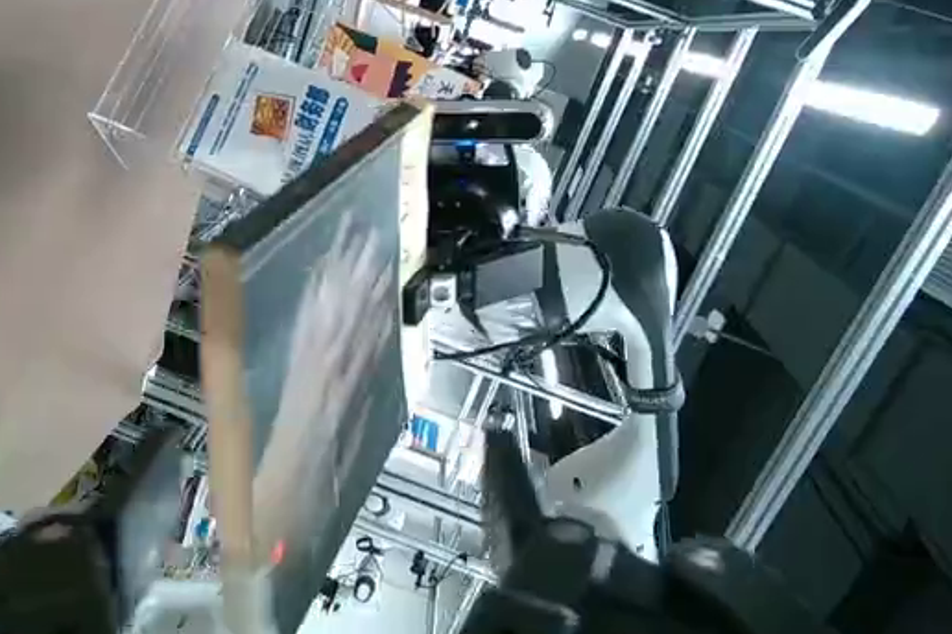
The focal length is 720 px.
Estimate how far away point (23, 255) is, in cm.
75.1
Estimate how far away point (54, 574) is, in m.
0.09
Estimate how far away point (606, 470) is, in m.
0.67
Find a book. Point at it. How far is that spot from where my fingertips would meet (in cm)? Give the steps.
Where the fingertips would meet: at (336, 454), depth: about 15.6 cm
Book: at (307, 349), depth: about 25.0 cm
Ahead = object depth - fingertip depth = 25.0 - 15.6 = 9.4 cm
Right of the fingertips: about -1.5 cm
Down from the fingertips: about -0.6 cm
Straight-line distance = sqrt(ahead^2 + right^2 + down^2) = sqrt(9.4^2 + (-1.5)^2 + (-0.6)^2) = 9.5 cm
